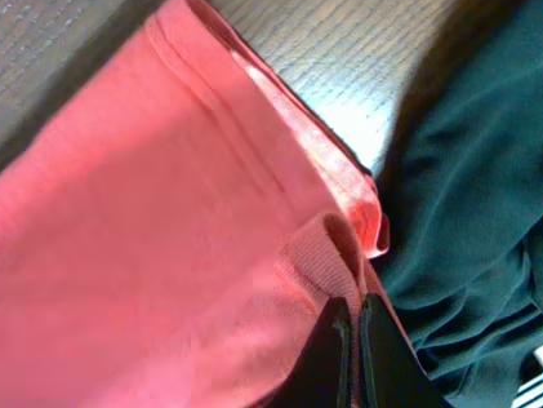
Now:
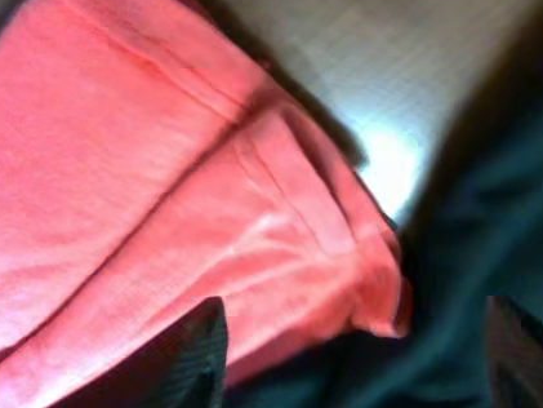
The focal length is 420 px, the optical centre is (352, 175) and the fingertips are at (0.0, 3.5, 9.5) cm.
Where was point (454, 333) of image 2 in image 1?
[423, 251]
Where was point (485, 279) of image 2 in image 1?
[443, 204]
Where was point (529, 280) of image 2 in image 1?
[476, 201]
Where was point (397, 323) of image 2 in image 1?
[380, 244]
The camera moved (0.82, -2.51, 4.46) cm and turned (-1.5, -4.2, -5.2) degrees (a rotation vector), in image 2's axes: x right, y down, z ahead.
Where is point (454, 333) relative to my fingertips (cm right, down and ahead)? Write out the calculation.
Same point in image 1: (423, 251)
Lens distortion: small
With the camera's turn undone = (423, 251) rotated by (1.5, 4.2, 5.2) degrees = (448, 248)
Parallax in y = 248 − 333 = -85 px
Pixels from centre = 248 − 175 = 73 px
Depth = (focal length × move down − pixels from centre × move ahead) ÷ parallax = (420 × (-2.51) − 73 × 4.46) ÷ (-85) = (-1054.2 − 325.58) ÷ (-85) = -1379.78 ÷ (-85) = 16.2 cm
Right of the camera = (x − centre x) × depth ÷ focal length = (454 − 352) × 16.2 ÷ 420 = 3.9 cm
Down from the camera = (y − centre y) × depth ÷ focal length = (333 − 175) × 16.2 ÷ 420 = 6.1 cm
From the fingertips = (right, down, depth) − fingertips = (3.9, 6.1, 16.2) − (0.0, 3.5, 9.5) = (3.9, 2.6, 6.7) cm
Would closing now pinch that exact spot? no
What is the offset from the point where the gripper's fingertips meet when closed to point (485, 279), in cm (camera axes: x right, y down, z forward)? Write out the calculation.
Same point in image 1: (443, 204)
Lens distortion: small
With the camera's turn undone = (443, 204) rotated by (1.5, 4.2, 5.2) degrees = (473, 203)
Parallax in y = 203 − 279 = -76 px
Pixels from centre = 203 − 175 = 28 px
Depth = (focal length × move down − pixels from centre × move ahead) ÷ parallax = (420 × (-2.51) − 28 × 4.46) ÷ (-76) = (-1054.2 − 124.88) ÷ (-76) = -1179.08 ÷ (-76) = 15.5 cm
Right of the camera = (x − centre x) × depth ÷ focal length = (485 − 352) × 15.5 ÷ 420 = 4.9 cm
Down from the camera = (y − centre y) × depth ÷ focal length = (279 − 175) × 15.5 ÷ 420 = 3.8 cm
From the fingertips = (right, down, depth) − fingertips = (4.9, 3.8, 15.5) − (0.0, 3.5, 9.5) = (4.9, 0.3, 6.0) cm
Would closing now pinch that exact spot? no
